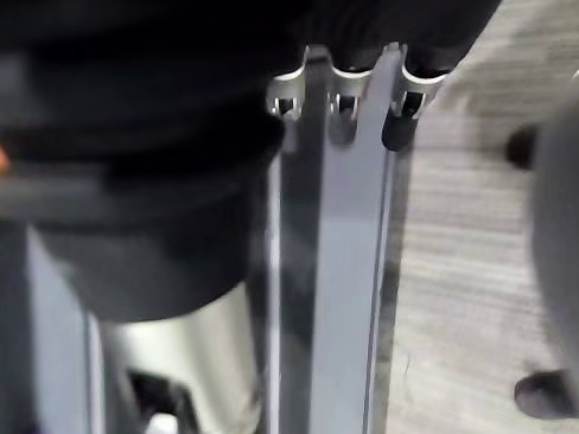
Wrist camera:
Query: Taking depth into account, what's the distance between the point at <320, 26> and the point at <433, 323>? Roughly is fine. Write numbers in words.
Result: sixty-six centimetres
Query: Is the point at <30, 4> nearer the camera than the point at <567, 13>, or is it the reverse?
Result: the point at <30, 4>
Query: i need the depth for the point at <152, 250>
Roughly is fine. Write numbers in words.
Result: eight centimetres
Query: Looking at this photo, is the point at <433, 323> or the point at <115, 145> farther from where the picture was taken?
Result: the point at <433, 323>
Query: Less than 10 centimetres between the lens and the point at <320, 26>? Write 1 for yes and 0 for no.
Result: 1
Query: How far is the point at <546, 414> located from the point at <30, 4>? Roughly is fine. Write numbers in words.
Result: seventy-three centimetres
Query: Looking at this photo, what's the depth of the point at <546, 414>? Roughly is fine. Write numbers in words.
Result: fifty-four centimetres
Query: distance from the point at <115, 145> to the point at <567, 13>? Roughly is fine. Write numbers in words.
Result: sixty-six centimetres
